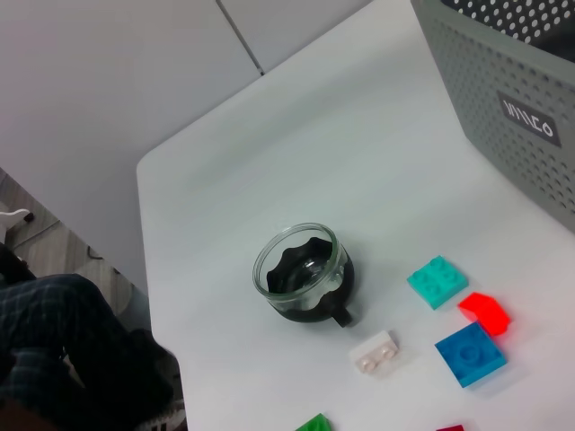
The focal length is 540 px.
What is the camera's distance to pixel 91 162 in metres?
0.816

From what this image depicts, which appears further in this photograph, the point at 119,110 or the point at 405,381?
the point at 119,110

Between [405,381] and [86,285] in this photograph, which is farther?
[86,285]

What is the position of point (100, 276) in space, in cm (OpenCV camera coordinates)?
(-78.4, 23.7, 222.4)

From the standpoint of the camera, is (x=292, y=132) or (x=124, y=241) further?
(x=124, y=241)

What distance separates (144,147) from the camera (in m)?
0.823

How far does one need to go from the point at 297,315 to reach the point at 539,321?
0.171m

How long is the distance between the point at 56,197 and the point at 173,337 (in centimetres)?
42.6

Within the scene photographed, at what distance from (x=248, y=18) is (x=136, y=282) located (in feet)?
1.612

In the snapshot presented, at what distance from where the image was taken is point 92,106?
0.767 m

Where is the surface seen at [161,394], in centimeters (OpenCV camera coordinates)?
(-36.2, 48.5, 150.3)

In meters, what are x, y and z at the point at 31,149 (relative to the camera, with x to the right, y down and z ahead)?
(-0.371, -0.097, 0.780)

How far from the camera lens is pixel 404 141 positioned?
53.8cm

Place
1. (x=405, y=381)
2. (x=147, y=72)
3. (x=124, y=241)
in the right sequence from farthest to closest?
(x=124, y=241)
(x=147, y=72)
(x=405, y=381)

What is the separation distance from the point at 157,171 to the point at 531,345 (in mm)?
562

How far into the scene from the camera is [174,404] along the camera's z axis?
1490 mm

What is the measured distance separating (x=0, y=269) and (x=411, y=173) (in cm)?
144.7

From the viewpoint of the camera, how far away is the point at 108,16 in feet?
2.314

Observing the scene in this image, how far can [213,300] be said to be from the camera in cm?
52.5

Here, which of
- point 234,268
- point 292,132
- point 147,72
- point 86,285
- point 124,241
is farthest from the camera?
point 86,285

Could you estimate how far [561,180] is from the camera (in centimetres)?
33.2

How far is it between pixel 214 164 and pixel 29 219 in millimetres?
2708

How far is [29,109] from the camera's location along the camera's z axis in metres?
0.746
